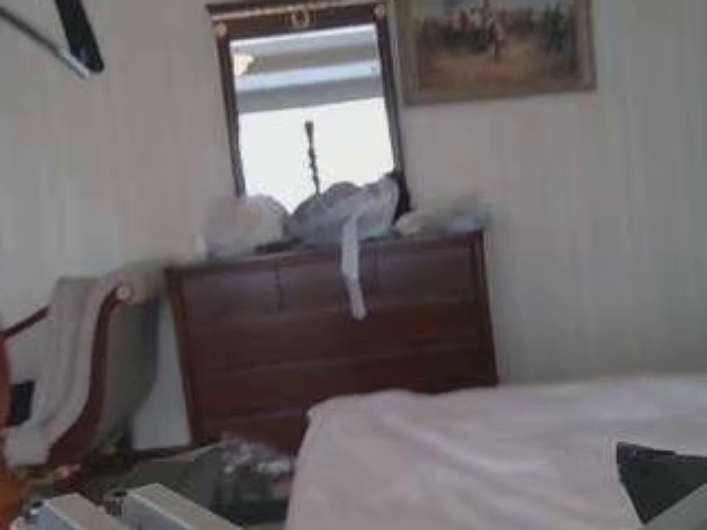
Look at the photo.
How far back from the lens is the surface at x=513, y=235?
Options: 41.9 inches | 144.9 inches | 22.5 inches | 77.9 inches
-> 144.9 inches
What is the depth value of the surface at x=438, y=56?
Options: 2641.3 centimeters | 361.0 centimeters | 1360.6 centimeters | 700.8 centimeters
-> 361.0 centimeters
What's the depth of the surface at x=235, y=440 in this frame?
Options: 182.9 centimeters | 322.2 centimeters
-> 322.2 centimeters
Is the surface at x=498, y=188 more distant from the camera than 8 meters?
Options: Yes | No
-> No
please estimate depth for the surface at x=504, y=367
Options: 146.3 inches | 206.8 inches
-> 146.3 inches
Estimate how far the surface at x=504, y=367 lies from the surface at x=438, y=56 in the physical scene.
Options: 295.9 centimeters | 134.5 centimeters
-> 134.5 centimeters
